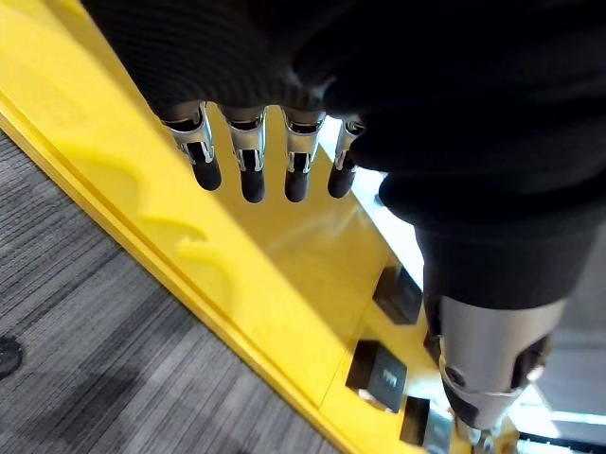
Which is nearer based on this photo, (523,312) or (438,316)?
(523,312)

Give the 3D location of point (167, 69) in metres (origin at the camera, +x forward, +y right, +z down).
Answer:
(0.068, -0.034, -0.040)

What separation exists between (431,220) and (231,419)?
0.680 metres

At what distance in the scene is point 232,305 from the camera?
41.9cm

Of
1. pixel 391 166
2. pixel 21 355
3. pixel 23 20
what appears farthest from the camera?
pixel 21 355

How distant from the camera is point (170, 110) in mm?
94

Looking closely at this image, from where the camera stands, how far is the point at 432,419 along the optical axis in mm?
600

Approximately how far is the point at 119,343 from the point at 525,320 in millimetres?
599

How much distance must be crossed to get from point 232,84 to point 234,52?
1.2cm

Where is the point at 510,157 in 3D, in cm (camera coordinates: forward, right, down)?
(4.6, 3.2, -1.3)

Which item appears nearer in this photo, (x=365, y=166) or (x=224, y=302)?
(x=365, y=166)

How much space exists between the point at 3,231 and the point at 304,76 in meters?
0.608

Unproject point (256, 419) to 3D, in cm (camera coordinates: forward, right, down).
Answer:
(62.4, -11.8, 40.3)

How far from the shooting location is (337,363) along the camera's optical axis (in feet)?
1.682

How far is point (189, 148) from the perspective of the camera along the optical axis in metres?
0.133

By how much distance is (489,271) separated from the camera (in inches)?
2.79

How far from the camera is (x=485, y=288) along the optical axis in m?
0.076

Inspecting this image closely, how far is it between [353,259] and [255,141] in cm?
48.8

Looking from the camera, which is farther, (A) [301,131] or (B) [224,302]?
(B) [224,302]

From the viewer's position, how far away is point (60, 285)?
1.541ft

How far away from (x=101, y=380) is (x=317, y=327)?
1.218 ft

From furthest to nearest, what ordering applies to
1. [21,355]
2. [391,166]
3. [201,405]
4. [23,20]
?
[201,405] → [21,355] → [23,20] → [391,166]

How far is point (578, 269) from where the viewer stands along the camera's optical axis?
6.6 cm
